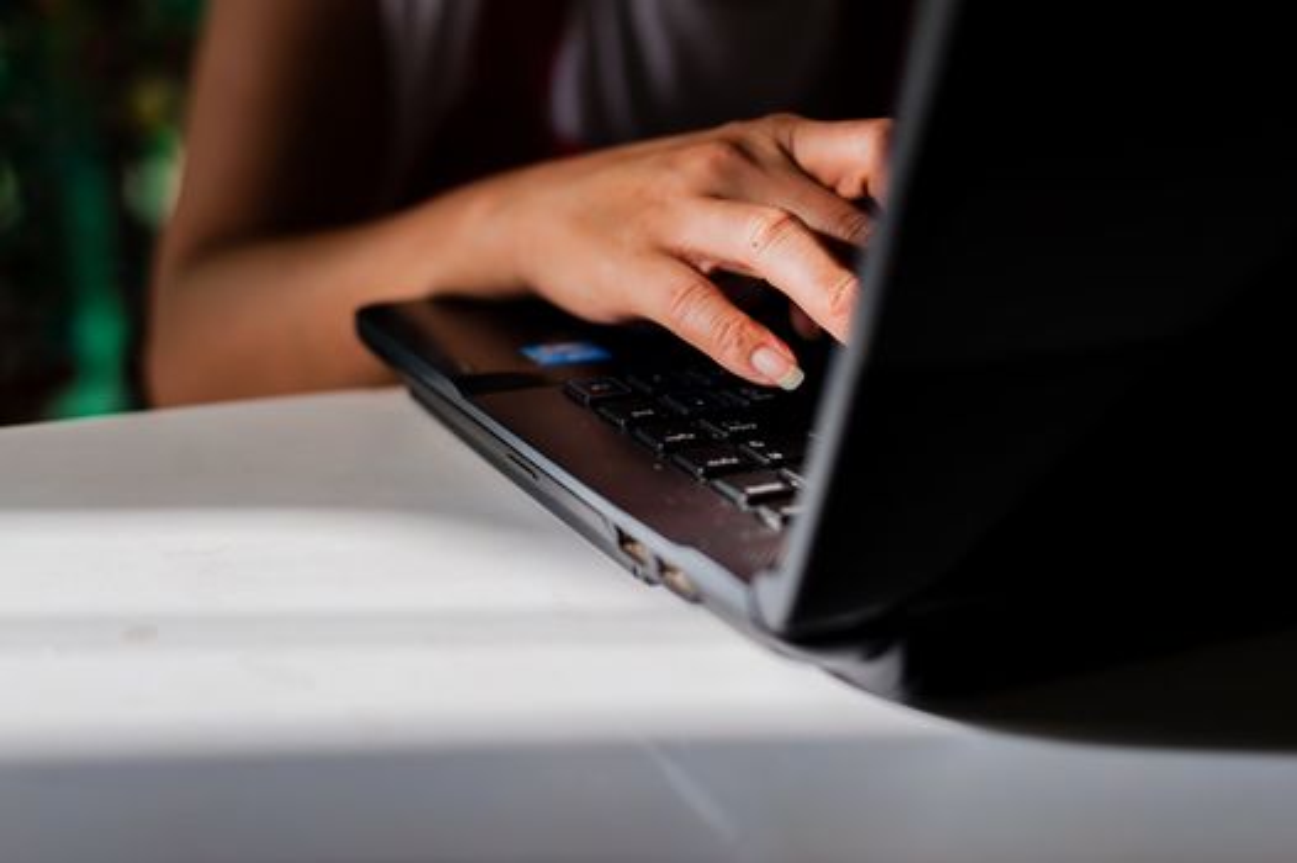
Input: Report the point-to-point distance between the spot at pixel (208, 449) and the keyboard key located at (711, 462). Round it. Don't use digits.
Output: Twenty-seven centimetres.
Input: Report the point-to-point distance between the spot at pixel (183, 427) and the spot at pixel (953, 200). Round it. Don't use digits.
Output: Fifty-two centimetres.
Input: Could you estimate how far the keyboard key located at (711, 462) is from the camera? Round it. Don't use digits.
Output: Eighty-eight centimetres.
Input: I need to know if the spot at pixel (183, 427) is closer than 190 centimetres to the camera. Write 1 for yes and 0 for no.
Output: 1
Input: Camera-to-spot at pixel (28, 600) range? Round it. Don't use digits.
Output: Eighty-nine centimetres.
